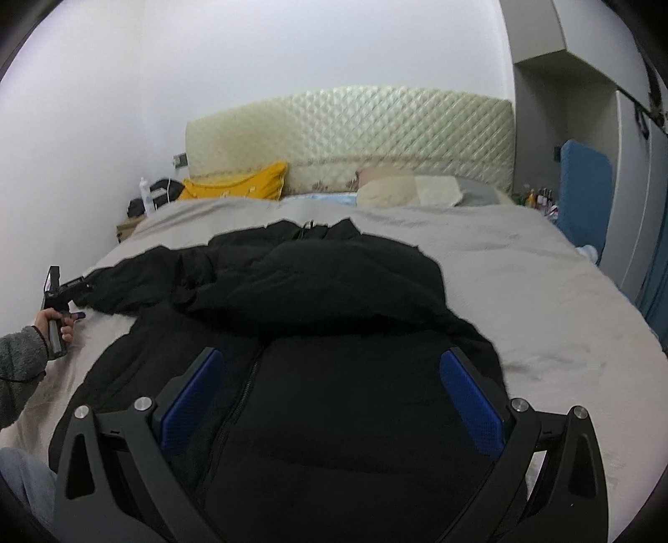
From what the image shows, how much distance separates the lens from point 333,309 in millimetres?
295

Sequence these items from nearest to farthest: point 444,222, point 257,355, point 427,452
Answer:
1. point 427,452
2. point 257,355
3. point 444,222

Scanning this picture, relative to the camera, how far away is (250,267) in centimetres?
33.4

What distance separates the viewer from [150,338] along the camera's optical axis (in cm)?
33.0

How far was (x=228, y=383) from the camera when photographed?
0.823ft

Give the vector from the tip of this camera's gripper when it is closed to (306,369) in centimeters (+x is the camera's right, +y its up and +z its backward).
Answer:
(-2.7, -6.3, -13.3)

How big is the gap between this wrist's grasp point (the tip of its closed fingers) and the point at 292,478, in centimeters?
13.3

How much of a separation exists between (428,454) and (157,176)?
6.478ft

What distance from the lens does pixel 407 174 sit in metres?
1.00

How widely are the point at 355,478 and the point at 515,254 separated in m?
0.59

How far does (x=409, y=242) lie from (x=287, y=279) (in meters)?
0.39

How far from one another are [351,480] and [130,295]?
533 millimetres

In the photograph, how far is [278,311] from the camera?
29.8cm

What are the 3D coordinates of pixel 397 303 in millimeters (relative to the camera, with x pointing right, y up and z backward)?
(79, -33, -297)

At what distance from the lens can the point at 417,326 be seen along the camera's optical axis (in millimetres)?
298

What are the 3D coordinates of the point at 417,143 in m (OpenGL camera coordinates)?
(0.389, 0.597, -1.000)

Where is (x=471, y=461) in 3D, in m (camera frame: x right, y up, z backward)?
(0.125, -0.164, -0.157)

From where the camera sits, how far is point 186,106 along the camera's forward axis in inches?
44.16

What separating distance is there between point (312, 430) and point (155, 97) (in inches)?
76.58

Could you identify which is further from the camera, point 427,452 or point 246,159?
point 246,159

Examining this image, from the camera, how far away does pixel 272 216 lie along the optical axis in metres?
0.84

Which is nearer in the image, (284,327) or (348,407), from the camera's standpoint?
(348,407)

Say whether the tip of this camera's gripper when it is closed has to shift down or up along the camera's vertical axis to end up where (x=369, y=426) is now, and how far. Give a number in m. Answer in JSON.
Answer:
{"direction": "down", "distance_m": 0.098}

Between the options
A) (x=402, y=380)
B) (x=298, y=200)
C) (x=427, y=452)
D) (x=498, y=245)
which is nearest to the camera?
(x=427, y=452)

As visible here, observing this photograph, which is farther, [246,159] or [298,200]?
[246,159]

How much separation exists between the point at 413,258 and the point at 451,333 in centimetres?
13.1

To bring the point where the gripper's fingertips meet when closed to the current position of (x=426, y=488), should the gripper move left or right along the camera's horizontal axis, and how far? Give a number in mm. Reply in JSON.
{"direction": "right", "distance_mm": 77}
